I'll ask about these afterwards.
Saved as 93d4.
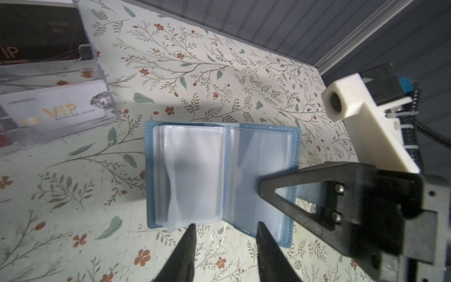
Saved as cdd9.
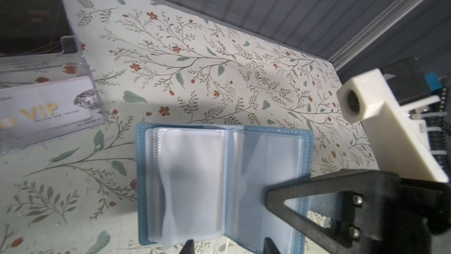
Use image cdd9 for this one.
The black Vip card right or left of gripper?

left

